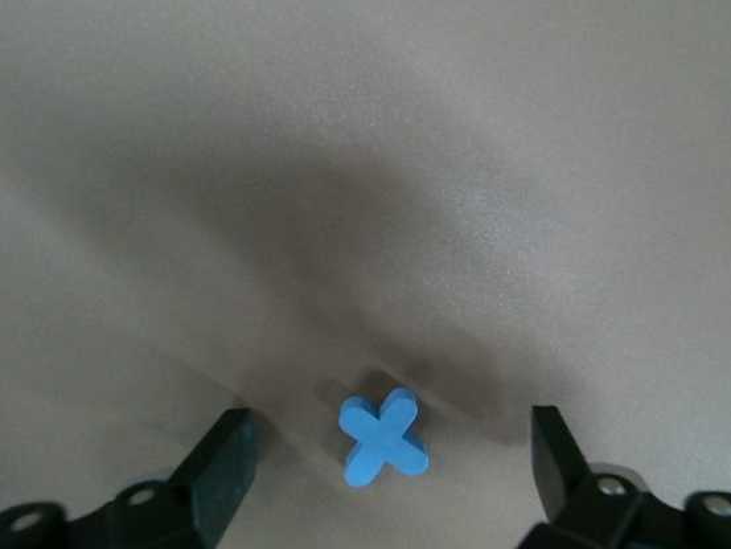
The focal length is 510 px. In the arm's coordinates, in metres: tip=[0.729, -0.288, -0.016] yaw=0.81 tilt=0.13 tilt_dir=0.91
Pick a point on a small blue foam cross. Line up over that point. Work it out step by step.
Small blue foam cross: at (384, 435)
Going straight down, the gripper lands at: (392, 419)
Gap right in the picture ≈ -0.003 m
Gap up in the picture ≈ 0.004 m
Picture right, in the arm's axes = (cos(yaw), sin(yaw)) = (cos(0.81), sin(0.81)) = (0.689, 0.724)
Picture up, in the arm's axes = (-sin(yaw), cos(yaw)) = (-0.724, 0.689)
Move = gap right × picture right + gap up × picture up = -0.003 × (0.689, 0.724) + 0.004 × (-0.724, 0.689) = (-0.005, 0.001) m
Goal = tip + move = (0.729, -0.288) + (-0.005, 0.001) = (0.724, -0.287) m
Length of the move = √((-0.005)² + 0.001²) = 0.005 m
Already lined up (within 0.02 m)? 0.005 < 0.02, so yes
